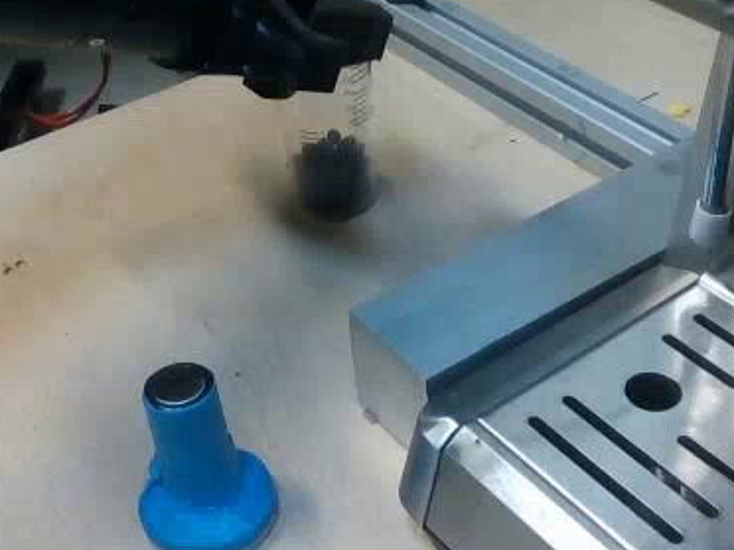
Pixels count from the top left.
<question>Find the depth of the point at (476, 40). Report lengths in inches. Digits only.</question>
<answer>26.2</answer>
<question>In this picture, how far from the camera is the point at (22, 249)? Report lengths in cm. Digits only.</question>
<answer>59.5</answer>
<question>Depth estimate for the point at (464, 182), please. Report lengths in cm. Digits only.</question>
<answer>61.1</answer>
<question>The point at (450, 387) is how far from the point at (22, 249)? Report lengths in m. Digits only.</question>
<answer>0.263</answer>
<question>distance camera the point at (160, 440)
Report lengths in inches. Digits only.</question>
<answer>16.3</answer>
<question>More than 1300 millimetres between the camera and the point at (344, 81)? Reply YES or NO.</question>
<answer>NO</answer>
